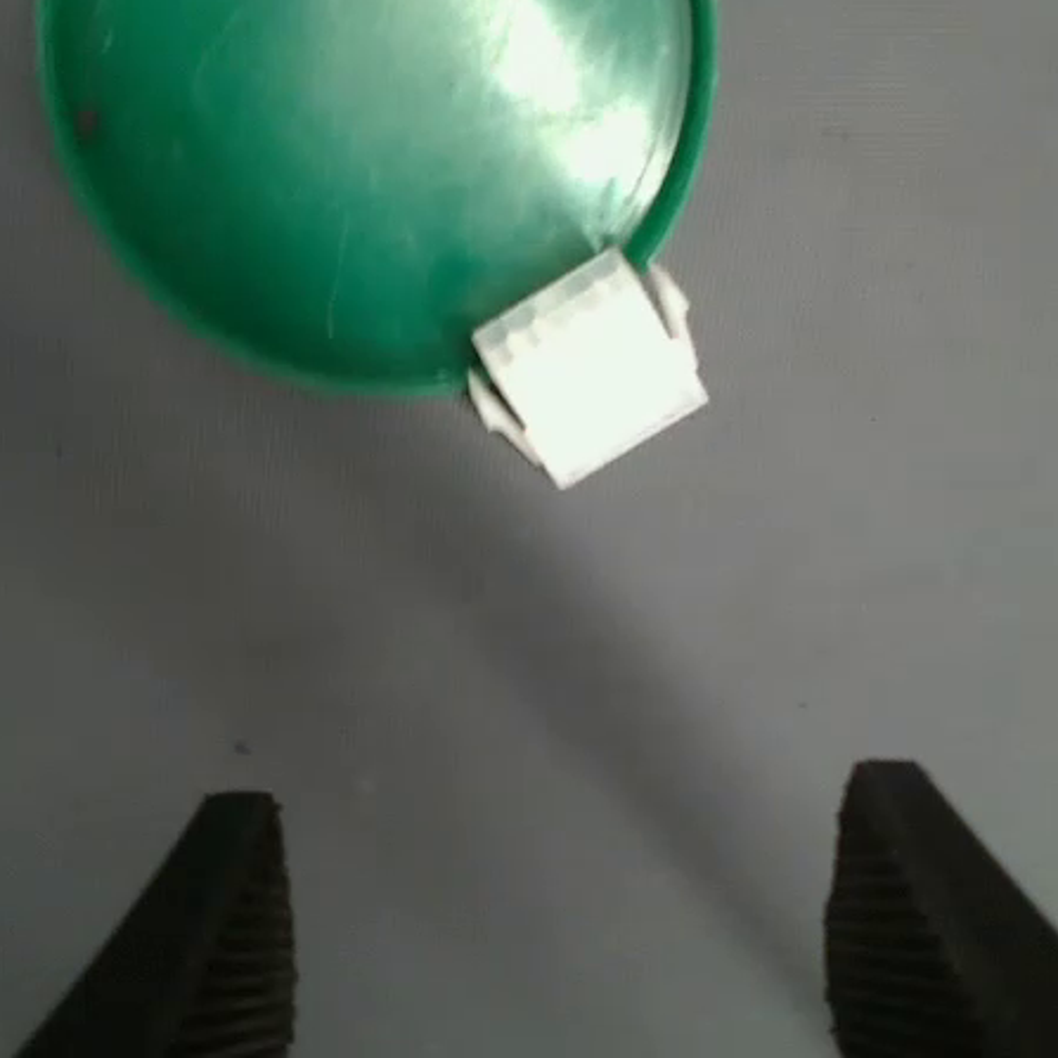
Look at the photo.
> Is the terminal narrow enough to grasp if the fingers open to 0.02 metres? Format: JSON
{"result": false}
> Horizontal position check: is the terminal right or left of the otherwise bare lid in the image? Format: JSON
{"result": "right"}
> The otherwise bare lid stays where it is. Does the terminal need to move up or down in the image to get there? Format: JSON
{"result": "up"}
